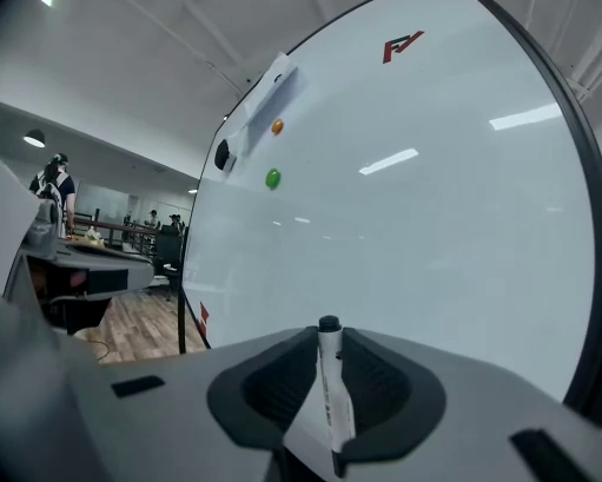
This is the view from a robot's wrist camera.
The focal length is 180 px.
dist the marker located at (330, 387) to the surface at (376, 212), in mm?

The distance is about 135 millimeters.

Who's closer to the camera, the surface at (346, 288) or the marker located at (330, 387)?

The marker located at (330, 387) is closer to the camera.

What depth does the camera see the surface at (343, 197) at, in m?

The depth is 0.166 meters.

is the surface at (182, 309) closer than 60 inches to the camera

Yes

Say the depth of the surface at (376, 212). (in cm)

13.7 centimeters.

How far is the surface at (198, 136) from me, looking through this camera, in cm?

336.6 centimeters or so.

